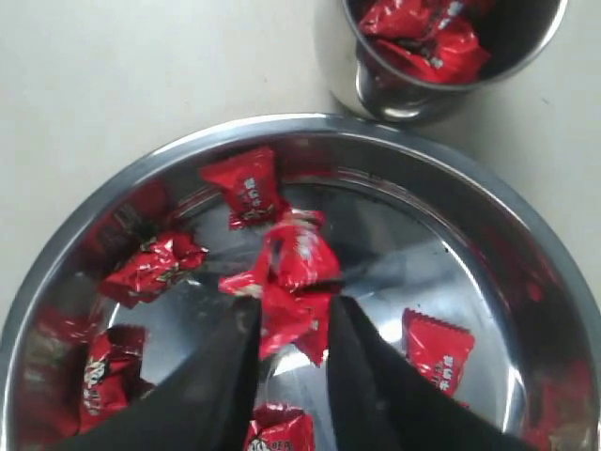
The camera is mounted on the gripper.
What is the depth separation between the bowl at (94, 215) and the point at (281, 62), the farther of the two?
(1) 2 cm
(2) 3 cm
2
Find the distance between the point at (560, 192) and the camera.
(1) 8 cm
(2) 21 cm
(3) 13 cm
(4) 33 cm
2
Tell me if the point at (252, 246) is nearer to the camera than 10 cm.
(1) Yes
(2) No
2
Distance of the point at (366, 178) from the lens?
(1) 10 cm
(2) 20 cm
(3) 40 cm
2
